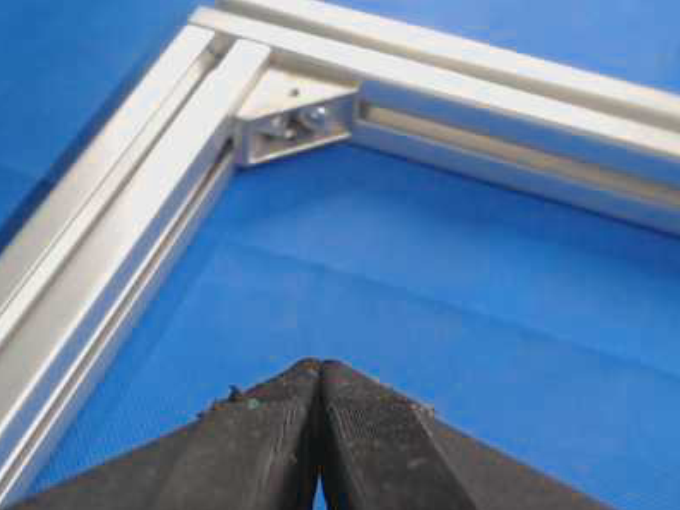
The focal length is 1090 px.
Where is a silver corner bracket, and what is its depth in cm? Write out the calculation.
Location: (296, 114)
Opposite edges: (291, 154), (300, 72)
Apparent size = sqrt((300 - 291)**2 + (154 - 72)**2) = 82 px
Actual size ~ 2.5 cm
Depth = focal length * actual size / apparent size = 1090 * 2.5 / 82 = 33.2 cm
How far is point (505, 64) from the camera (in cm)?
33.4
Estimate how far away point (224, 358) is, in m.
0.294
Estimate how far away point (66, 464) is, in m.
0.269
